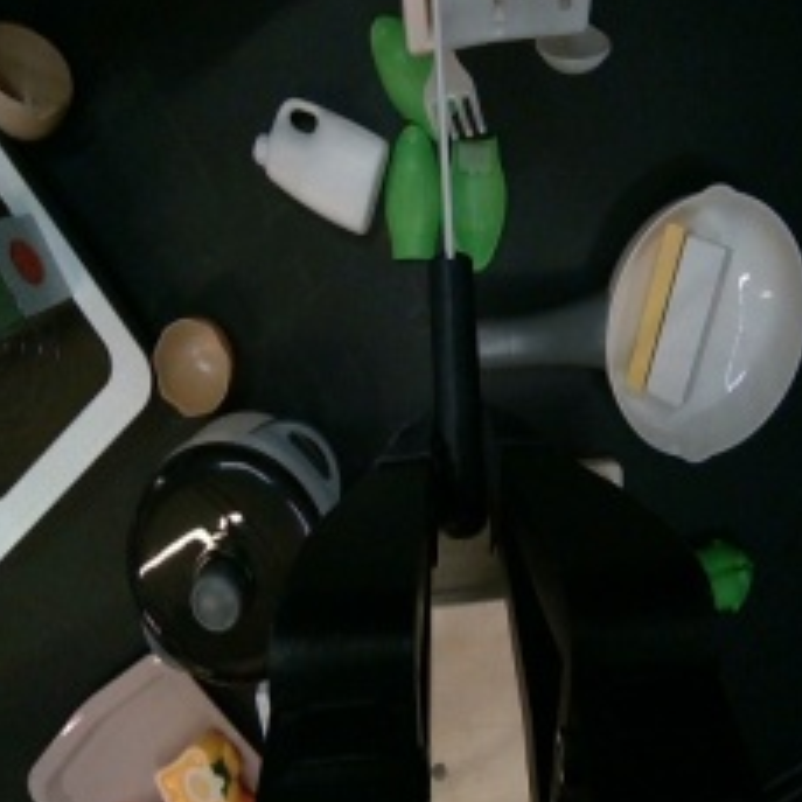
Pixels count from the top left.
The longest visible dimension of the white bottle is 6 cm.
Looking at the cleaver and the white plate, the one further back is the white plate.
